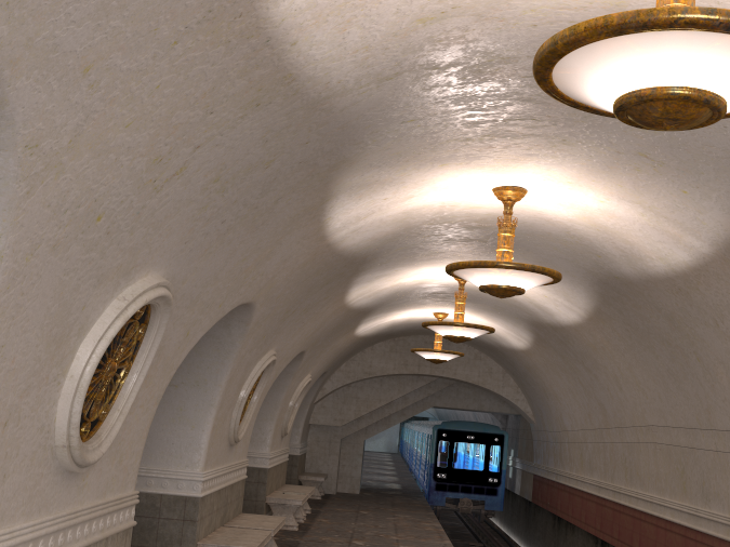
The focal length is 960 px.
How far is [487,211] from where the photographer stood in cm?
925

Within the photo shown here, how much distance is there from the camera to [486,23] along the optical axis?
485 cm

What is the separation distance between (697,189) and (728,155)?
2.63ft

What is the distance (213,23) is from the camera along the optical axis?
12.3ft

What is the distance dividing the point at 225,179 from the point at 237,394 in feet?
18.9

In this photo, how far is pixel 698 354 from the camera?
9854 millimetres

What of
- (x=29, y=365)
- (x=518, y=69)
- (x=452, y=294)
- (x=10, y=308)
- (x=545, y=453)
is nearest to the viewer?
(x=10, y=308)

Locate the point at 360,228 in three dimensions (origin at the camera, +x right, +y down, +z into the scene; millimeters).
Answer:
(-37, -412, 8904)

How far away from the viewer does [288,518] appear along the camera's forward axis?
619 inches

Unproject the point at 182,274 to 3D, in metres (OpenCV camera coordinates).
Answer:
(-1.15, 0.01, 6.13)

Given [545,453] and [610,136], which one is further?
[545,453]

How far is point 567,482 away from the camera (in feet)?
61.4

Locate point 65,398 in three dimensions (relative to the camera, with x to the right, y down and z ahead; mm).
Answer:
(-1571, 658, 5081)

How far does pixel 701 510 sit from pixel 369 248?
16.2 ft

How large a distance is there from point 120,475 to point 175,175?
9.07ft

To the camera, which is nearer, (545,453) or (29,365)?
(29,365)

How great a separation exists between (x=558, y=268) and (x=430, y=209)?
9.15 feet

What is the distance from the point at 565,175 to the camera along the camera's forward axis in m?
7.70

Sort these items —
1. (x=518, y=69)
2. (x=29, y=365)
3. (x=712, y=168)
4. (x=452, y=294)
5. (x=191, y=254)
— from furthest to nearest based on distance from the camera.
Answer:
(x=452, y=294), (x=712, y=168), (x=191, y=254), (x=518, y=69), (x=29, y=365)

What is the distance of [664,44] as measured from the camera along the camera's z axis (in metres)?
3.15

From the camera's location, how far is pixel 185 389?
9854mm

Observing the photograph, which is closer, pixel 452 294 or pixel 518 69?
pixel 518 69

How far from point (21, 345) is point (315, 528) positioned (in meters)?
12.6
